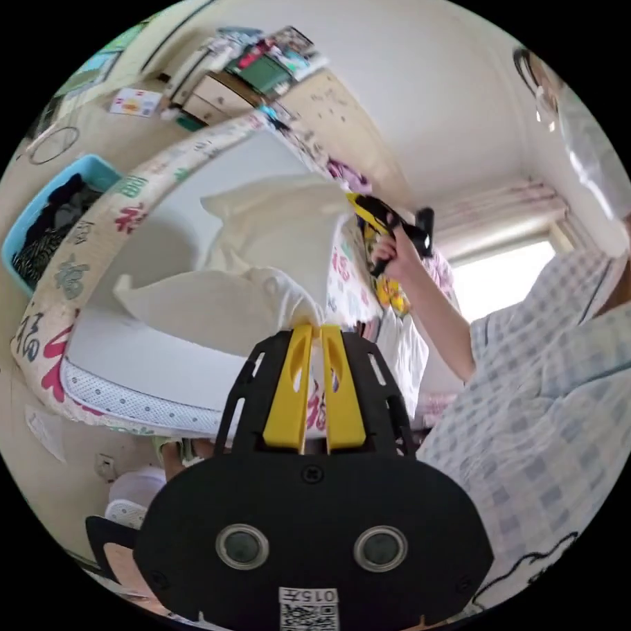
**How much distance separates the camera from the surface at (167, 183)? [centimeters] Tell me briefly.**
In camera coordinates, the surface at (167, 183) has a depth of 33.3 centimeters.

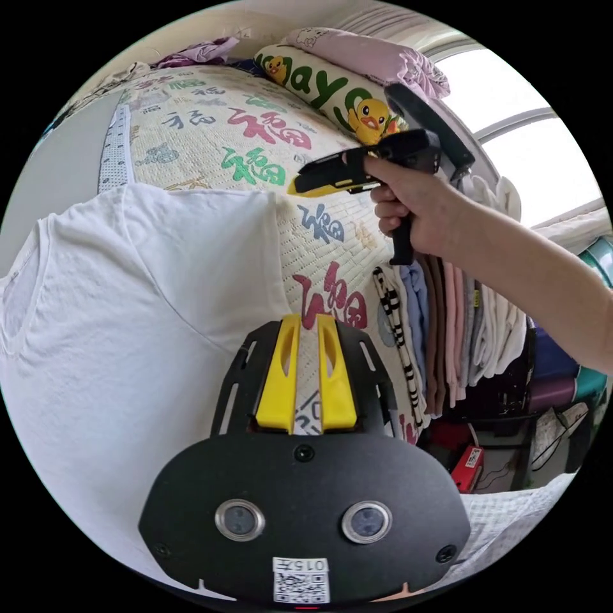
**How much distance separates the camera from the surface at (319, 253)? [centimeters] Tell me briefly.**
In camera coordinates, the surface at (319, 253) has a depth of 24.0 centimeters.

